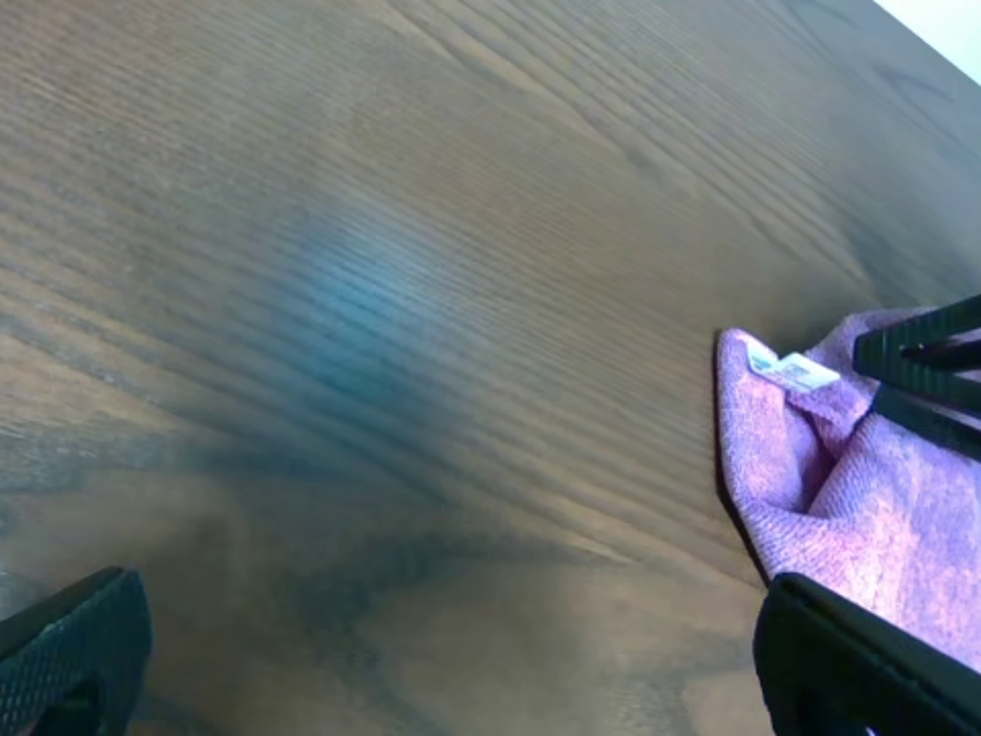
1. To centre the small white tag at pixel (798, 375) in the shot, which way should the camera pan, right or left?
right
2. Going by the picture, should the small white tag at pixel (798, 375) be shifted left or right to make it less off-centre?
left
